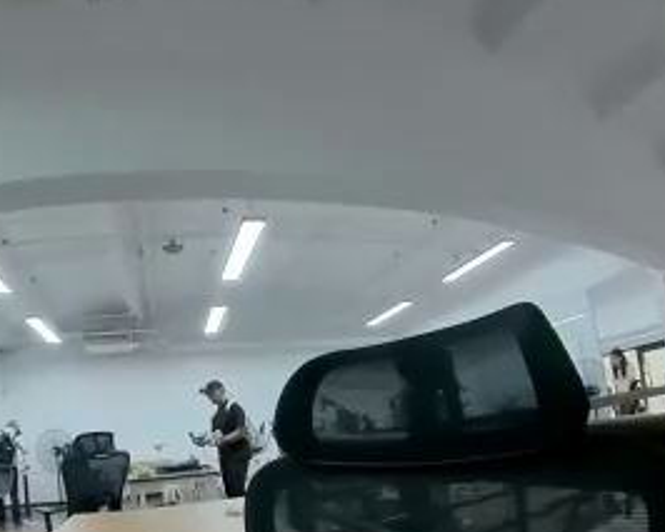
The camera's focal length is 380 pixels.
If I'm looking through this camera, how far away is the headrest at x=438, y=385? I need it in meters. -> 0.44
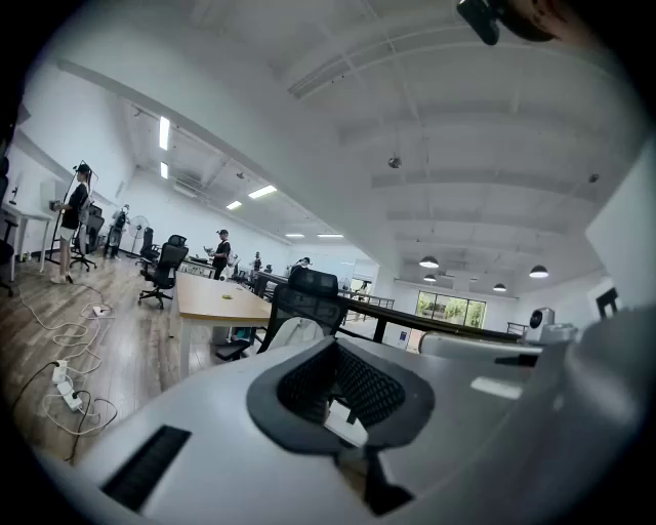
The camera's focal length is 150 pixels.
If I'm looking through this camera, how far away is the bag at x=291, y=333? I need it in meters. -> 0.83
